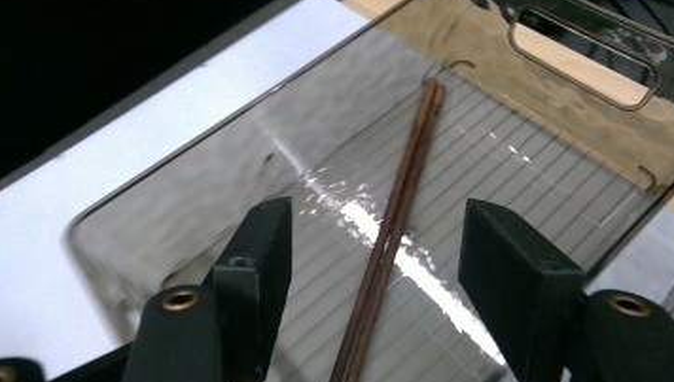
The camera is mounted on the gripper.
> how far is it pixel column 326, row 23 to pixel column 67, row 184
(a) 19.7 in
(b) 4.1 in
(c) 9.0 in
c
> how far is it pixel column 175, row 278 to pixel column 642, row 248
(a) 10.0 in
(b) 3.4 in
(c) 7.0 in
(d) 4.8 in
a
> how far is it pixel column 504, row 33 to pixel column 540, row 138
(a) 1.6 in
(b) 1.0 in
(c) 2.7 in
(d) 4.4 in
c
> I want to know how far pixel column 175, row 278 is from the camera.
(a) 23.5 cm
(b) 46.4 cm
a
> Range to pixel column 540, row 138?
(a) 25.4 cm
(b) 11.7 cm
a
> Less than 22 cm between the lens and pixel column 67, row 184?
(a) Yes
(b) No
b
